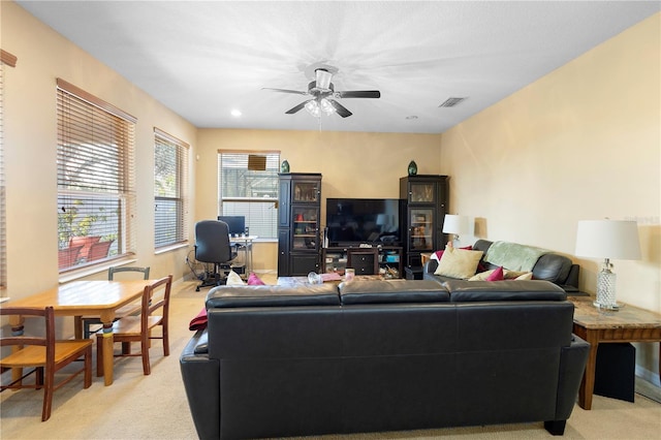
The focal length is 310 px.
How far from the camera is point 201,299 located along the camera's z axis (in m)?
4.43

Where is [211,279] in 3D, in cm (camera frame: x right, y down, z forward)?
(-192, 96, 504)

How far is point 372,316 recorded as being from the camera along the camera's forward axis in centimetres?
161

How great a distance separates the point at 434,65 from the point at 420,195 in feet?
9.08

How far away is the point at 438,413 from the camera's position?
1.71 m

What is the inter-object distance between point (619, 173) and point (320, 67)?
279 centimetres

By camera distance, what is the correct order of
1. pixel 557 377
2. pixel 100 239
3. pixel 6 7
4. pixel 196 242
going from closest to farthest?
pixel 557 377
pixel 6 7
pixel 100 239
pixel 196 242

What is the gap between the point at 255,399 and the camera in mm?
1604

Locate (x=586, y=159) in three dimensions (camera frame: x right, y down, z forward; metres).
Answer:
(2.37, -0.56, 2.90)

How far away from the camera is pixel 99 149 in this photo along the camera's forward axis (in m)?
3.30

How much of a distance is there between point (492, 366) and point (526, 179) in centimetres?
279

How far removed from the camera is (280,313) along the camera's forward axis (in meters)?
1.57

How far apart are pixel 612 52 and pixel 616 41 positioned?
0.08 m

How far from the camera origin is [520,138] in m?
3.81

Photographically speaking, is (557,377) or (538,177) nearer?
(557,377)

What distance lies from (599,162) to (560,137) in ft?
1.81

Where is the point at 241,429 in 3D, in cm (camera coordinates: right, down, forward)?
(-46, 109, 162)

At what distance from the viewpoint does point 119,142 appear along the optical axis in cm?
364

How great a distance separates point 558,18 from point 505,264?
2.32m

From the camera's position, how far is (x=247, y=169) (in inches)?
235

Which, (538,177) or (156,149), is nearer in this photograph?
(538,177)

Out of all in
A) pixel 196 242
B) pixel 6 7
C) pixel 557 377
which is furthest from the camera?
pixel 196 242

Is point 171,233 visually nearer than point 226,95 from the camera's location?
No
